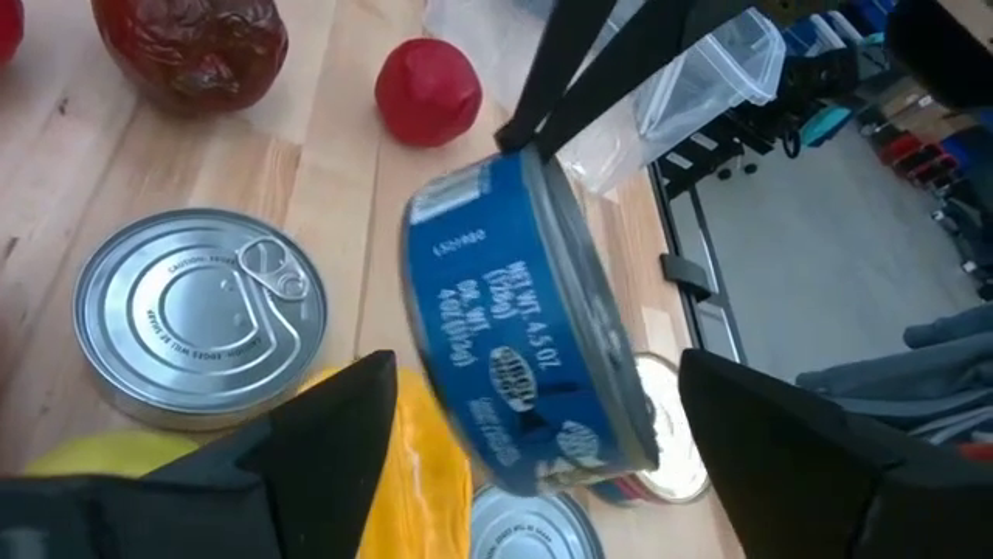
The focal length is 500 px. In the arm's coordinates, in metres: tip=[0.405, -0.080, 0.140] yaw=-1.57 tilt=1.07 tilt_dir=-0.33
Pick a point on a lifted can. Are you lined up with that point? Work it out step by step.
Lifted can: at (520, 336)
Spot straight below the gripper: (546, 372)
Error right in the image ≈ -0.017 m
Error up in the image ≈ -0.004 m
Image right, in the arm's axes = (cos(yaw), sin(yaw)) = (cos(-1.57), sin(-1.57)) = (0.001, -1.000)
Image up, in the arm's axes = (-sin(yaw), cos(yaw)) = (1.000, 0.001)
Move = error right × image right + error up × image up = -0.017 × (0.001, -1.000) + (-0.004) × (1.000, 0.001) = (-0.004, 0.017) m
Goal = tip + move = (0.405, -0.080) + (-0.004, 0.017) = (0.401, -0.063) m
Length of the move = √((-0.004)² + 0.017²) = 0.017 m
Lined up (within 0.02 m)? 0.017 < 0.02, so yes
